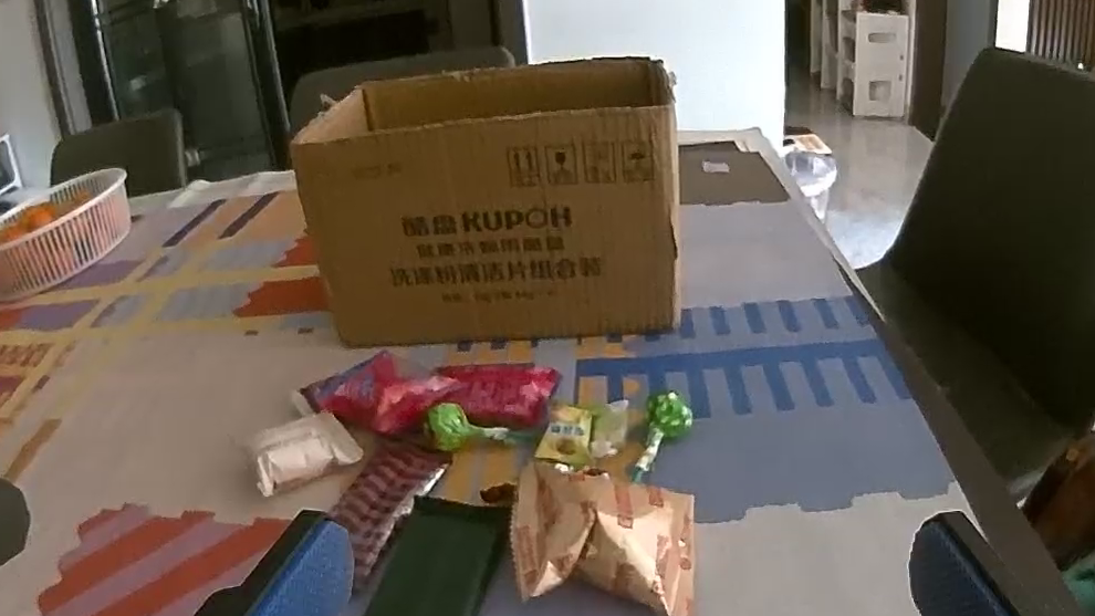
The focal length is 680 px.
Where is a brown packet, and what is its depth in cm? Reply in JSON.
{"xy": [624, 536], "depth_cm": 25.6}
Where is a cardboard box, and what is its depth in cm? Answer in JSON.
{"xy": [465, 202], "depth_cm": 38.4}
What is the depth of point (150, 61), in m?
1.573
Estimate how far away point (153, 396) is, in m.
0.399
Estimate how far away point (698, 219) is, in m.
0.595
